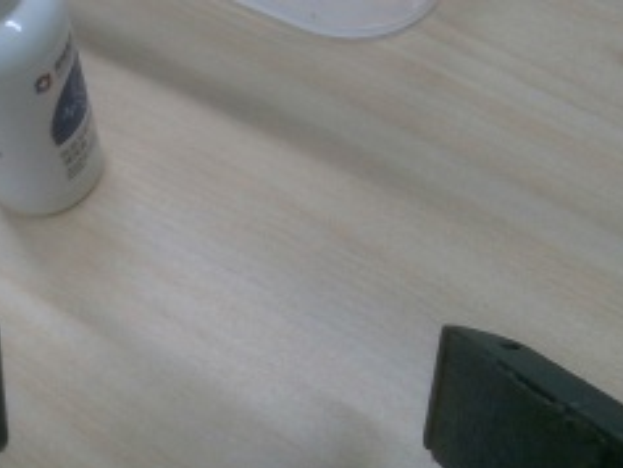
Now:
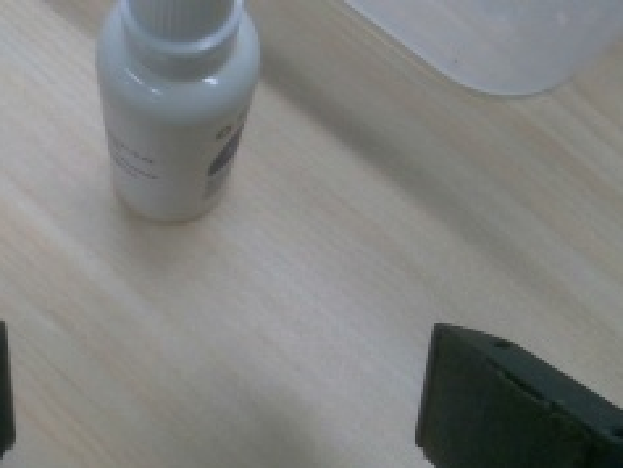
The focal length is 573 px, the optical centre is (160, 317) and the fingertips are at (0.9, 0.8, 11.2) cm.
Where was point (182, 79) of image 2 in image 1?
out of view
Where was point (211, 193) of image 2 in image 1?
[76, 171]
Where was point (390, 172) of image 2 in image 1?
[267, 127]
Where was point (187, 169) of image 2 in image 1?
[28, 138]
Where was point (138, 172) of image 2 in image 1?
out of view
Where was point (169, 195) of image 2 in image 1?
[27, 177]
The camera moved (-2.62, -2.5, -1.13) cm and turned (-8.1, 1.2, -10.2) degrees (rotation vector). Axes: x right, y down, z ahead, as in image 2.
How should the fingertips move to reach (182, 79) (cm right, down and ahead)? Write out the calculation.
Same point in image 1: out of view, so can't triangulate
Estimated depth ≈ 9.7 cm
Right of the camera = (x - centre x) * depth / focal length = (182 - 160) * 9.7 / 573 = 0.4 cm
Down from the camera = (y - centre y) * depth / focal length = (79 - 317) * 9.7 / 573 = -4.0 cm
Offset = (right, down, depth) - fingertips = (0.4, -4.0, 9.7) - (0.9, 0.8, 11.2) = (-0.5, -4.8, -1.5) cm
Between the fingers? no
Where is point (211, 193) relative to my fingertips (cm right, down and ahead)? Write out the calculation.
Same point in image 1: (76, 171)
Lens distortion: small
With the camera's turn undone = (76, 171) rotated by (8.1, -1.2, 10.2) degrees = (95, 66)
Parallax in y = 66 - 193 = -127 px
Pixels from centre = 66 - 317 = -251 px
Depth = (focal length * move down - pixels from centre * move ahead) / parallax = (573 * (-2.5) - (-251) * (-1.13)) / (-127) = (-1432.5 - 283.63) / (-127) = -1716.13 / (-127) = 13.5 cm
Right of the camera = (x - centre x) * depth / focal length = (211 - 160) * 13.5 / 573 = 1.2 cm
Down from the camera = (y - centre y) * depth / focal length = (193 - 317) * 13.5 / 573 = -2.9 cm
Offset = (right, down, depth) - fingertips = (1.2, -2.9, 13.5) - (0.9, 0.8, 11.2) = (0.3, -3.7, 2.3) cm
Between the fingers? no
